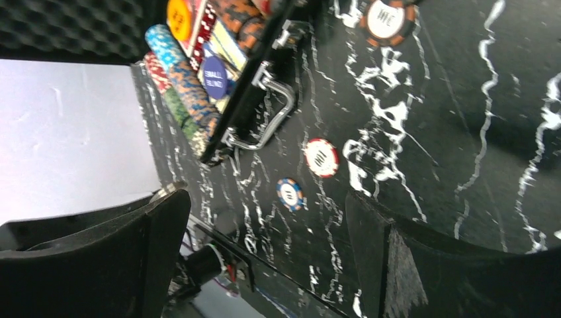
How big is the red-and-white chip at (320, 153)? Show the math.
Physical size: about 4.0 cm
Edges: (317, 138), (326, 177)
Size in the image = sqrt((326 - 317)^2 + (177 - 138)^2) = 40 px
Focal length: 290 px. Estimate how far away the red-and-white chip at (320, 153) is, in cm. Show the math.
Distance = focal length * physical size / size in the image = 290 * 4.0 / 40 = 29.0 cm
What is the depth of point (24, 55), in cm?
38.3
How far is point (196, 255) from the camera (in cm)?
52.4
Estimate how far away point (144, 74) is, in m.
0.576
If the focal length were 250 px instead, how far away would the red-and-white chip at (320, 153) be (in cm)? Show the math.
Distance = focal length * physical size / size in the image = 250 * 4.0 / 40 = 25.0 cm
